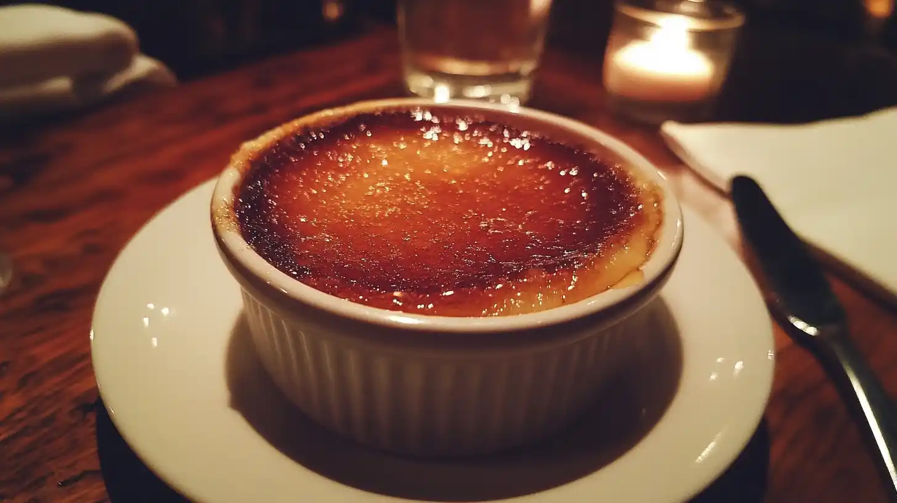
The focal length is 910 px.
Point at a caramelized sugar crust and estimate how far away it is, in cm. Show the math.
Location: (446, 214)
Edge pixels: (239, 200), (658, 228)
Size in the image = sqrt((658 - 239)**2 + (228 - 200)**2) = 420 px
True size ~ 10.0 cm
Distance from the camera = focal length * true size / size in the image = 910 * 10.0 / 420 = 21.7 cm
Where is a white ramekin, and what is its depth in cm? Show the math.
Location: (442, 354)
Edge pixels: (251, 329), (653, 336)
Size in the image = sqrt((653 - 251)**2 + (336 - 329)**2) = 402 px
True size ~ 8.3 cm
Distance from the camera = focal length * true size / size in the image = 910 * 8.3 / 402 = 18.8 cm
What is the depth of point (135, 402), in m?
0.183
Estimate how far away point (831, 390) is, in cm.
20.9
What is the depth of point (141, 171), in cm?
29.4
